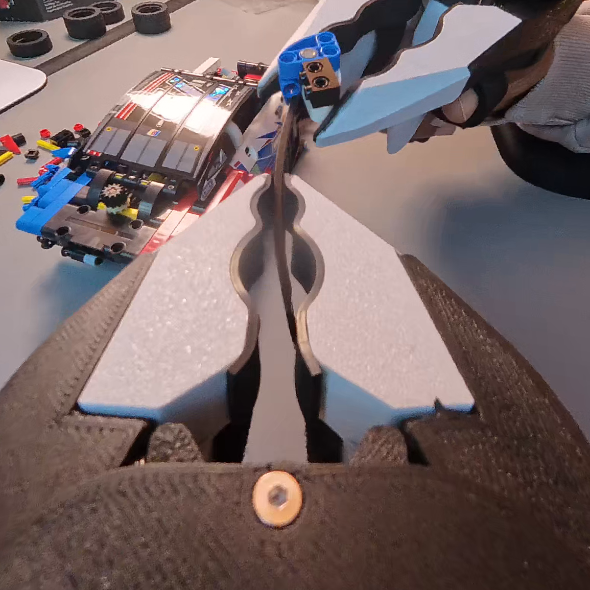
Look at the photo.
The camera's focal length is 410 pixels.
**What distance is the part-built car @ (161, 151) from the camera at?**
213 mm

**From the camera, how far is the spot at pixel (503, 322)?**
237 mm

**farther from camera: the spot at pixel (54, 306) than the spot at pixel (19, 185)? Answer yes or no.**
no

**Tell me the distance from the camera to the spot at pixel (84, 573).**
50 mm

**Estimate the camera's range to the spot at pixel (417, 89).**
145 mm

**Which has the larger distance to the camera, the spot at pixel (402, 105) or the spot at pixel (43, 391)?**
the spot at pixel (402, 105)

**How far would I have to move to get from the part-built car @ (161, 151) to the spot at pixel (19, 185) in a straight line?**
147 mm

